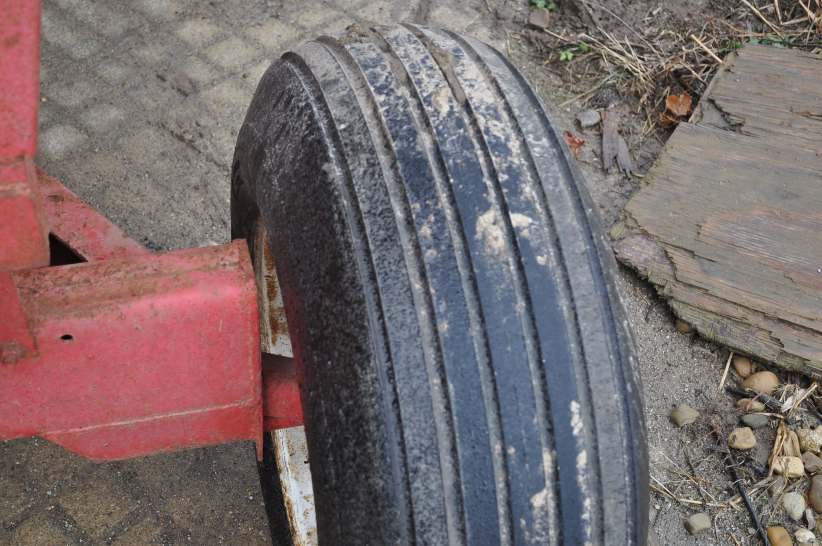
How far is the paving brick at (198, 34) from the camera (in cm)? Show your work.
Endpoints: (185, 21), (211, 40)
Real span ≈ 14.0 cm
Span in the image = √((211 - 185)² + (40 - 21)²) = 32 px
Focal length ≈ 710 px
Depth = focal length × real span / span in the image = 710 × 14.0 / 32 = 310.6 cm
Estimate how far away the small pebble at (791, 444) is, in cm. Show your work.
Endpoints: (791, 430), (791, 456)
Real span ≈ 7.6 cm
Span in the image = 456 - 430 = 26 px
Depth = focal length × real span / span in the image = 710 × 7.6 / 26 = 207.5 cm
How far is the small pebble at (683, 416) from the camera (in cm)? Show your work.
Endpoints: (675, 407), (695, 420)
Real span ≈ 7.2 cm
Span in the image = √((695 - 675)² + (420 - 407)²) = 24 px
Depth = focal length × real span / span in the image = 710 × 7.2 / 24 = 213.0 cm
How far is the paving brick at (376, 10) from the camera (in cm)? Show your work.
Endpoints: (356, 11), (391, 11)
Real span ≈ 15.5 cm
Span in the image = 391 - 356 = 35 px
Depth = focal length × real span / span in the image = 710 × 15.5 / 35 = 314.4 cm
